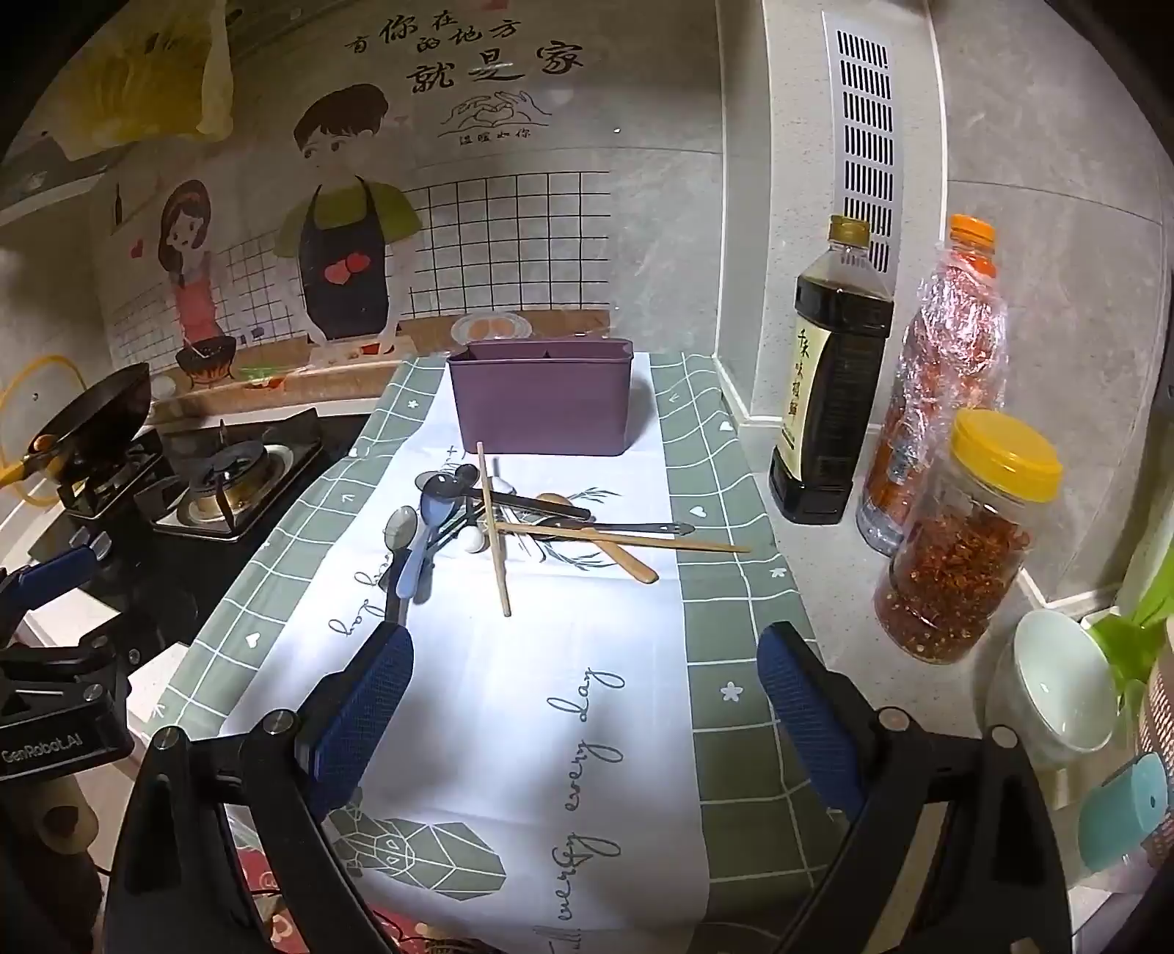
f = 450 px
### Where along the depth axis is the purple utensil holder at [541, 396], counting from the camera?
440 millimeters

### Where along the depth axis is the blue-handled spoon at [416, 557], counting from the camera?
325 millimeters

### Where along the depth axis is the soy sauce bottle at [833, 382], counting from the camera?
298 millimeters

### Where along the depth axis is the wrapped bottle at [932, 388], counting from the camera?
246 millimeters

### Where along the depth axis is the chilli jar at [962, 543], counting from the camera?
208 millimeters

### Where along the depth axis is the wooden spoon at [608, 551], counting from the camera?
349 millimeters

